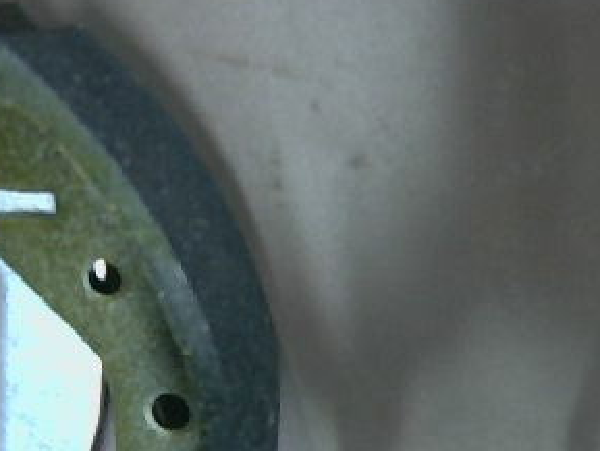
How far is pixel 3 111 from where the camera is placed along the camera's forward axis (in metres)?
0.156

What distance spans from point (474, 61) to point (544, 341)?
52 millimetres

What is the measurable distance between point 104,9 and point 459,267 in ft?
0.248

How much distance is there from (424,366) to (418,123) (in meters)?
0.045

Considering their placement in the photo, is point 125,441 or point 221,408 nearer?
point 221,408

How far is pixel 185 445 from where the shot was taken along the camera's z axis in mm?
167

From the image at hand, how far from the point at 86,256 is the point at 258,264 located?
31 millimetres

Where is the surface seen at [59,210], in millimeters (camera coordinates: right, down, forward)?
(-39, -2, 162)

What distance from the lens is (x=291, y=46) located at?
16.6cm

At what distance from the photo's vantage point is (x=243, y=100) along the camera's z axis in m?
0.170

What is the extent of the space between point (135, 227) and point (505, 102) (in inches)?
2.55

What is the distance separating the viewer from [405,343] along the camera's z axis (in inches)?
6.93

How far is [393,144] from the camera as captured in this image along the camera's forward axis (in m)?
0.167

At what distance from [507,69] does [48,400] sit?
100mm

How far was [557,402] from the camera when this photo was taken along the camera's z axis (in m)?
0.174

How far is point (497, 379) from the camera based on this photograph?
175 mm

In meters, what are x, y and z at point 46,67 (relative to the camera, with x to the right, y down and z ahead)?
(-0.037, -0.023, 0.147)

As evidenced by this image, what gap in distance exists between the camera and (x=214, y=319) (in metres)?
0.151

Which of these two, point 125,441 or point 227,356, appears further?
point 125,441

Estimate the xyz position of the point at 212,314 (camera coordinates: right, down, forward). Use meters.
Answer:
(-0.013, 0.014, 0.150)

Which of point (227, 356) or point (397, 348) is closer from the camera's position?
point (227, 356)
